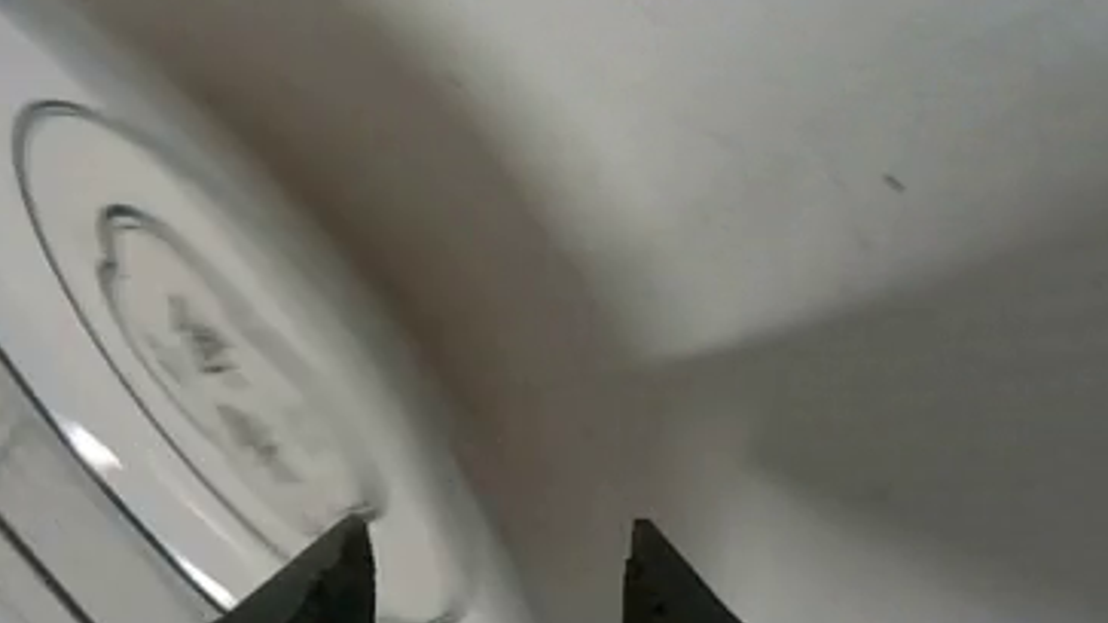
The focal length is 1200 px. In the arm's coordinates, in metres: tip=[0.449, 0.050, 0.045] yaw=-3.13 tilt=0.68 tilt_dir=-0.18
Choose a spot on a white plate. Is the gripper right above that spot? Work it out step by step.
White plate: pixel (184, 328)
Going straight down, the gripper lands at: (645, 409)
Error right in the picture ≈ -0.105 m
Error up in the picture ≈ -0.038 m (measured in the arm's xy plane; from this camera angle, the point appears above the landing spot)
Picture right, in the arm's axes = (cos(yaw), sin(yaw)) = (cos(-3.13), sin(-3.13)) = (-1.000, -0.012)
Picture up, in the arm's axes = (-sin(yaw), cos(yaw)) = (0.012, -1.000)
Move = error right × picture right + error up × picture up = -0.105 × (-1.000, -0.012) + (-0.038) × (0.012, -1.000) = (0.105, 0.039) m
New position = tip + move = (0.449, 0.050) + (0.105, 0.039) = (0.554, 0.089) m
Length of the move = √(0.105² + 0.039²) = 0.112 m
Lined up (within 0.02 m)? 0.112 ≥ 0.02, so no
